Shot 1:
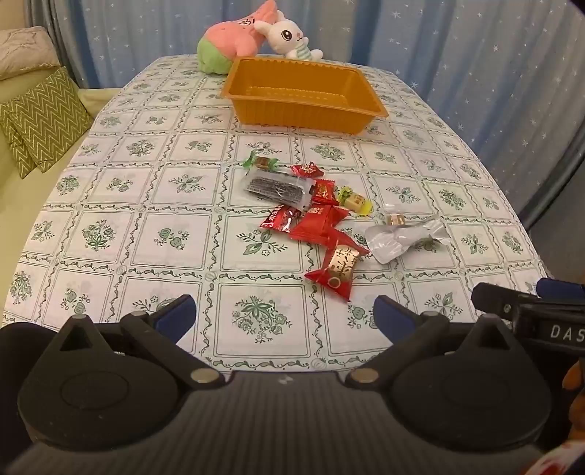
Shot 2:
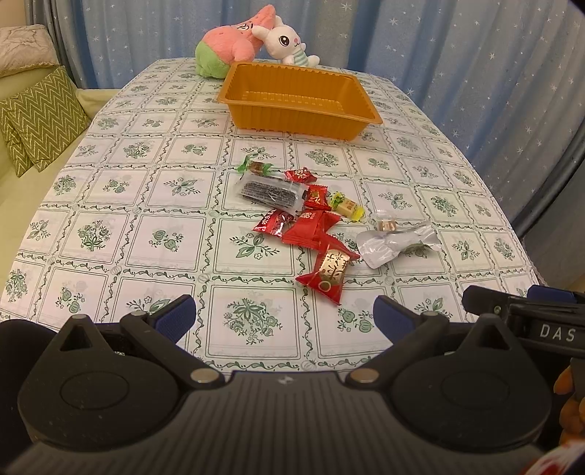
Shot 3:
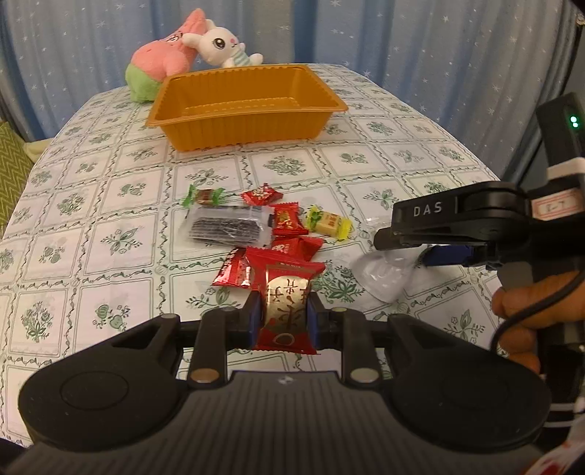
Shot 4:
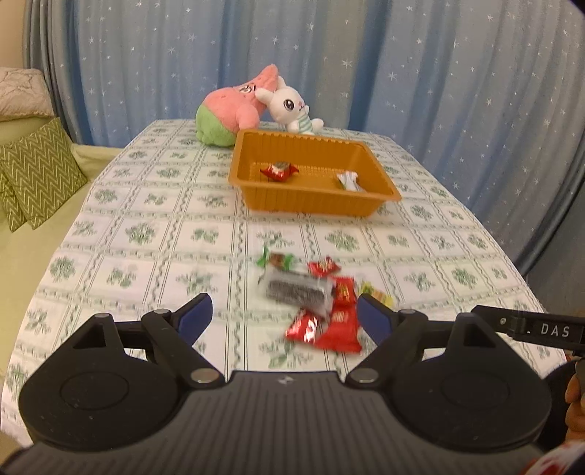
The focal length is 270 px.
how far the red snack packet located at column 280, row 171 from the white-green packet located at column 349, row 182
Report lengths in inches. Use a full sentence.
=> The straight-line distance between the red snack packet located at column 280, row 171 and the white-green packet located at column 349, row 182 is 5.2 inches.
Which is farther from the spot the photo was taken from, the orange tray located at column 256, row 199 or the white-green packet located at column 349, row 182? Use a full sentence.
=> Of the orange tray located at column 256, row 199 and the white-green packet located at column 349, row 182, the camera is farther from the white-green packet.
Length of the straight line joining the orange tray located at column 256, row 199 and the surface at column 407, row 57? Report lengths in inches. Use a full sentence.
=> Measured point to point, the orange tray located at column 256, row 199 and the surface at column 407, row 57 are 29.9 inches apart.
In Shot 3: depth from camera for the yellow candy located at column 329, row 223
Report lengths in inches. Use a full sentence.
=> The depth at the yellow candy located at column 329, row 223 is 10.6 inches.
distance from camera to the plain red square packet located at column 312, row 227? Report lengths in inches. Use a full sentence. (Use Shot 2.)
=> Seen from the camera, the plain red square packet located at column 312, row 227 lies at a depth of 11.7 inches.
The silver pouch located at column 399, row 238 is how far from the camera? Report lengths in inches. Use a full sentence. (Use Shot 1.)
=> The picture puts the silver pouch located at column 399, row 238 at a depth of 11.8 inches.
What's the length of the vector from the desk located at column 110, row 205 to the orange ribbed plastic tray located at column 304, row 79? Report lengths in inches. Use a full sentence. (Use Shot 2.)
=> The actual distance between the desk located at column 110, row 205 and the orange ribbed plastic tray located at column 304, row 79 is close to 18.1 inches.
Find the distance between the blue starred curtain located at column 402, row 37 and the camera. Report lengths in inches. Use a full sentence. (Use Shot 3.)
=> In camera coordinates, the blue starred curtain located at column 402, row 37 has a depth of 27.4 inches.
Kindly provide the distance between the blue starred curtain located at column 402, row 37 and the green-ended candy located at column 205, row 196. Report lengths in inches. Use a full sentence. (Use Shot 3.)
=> The blue starred curtain located at column 402, row 37 and the green-ended candy located at column 205, row 196 sit about 35.4 inches from each other.
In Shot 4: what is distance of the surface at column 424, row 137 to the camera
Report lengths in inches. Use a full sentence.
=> The surface at column 424, row 137 has a depth from the camera of 35.8 inches.
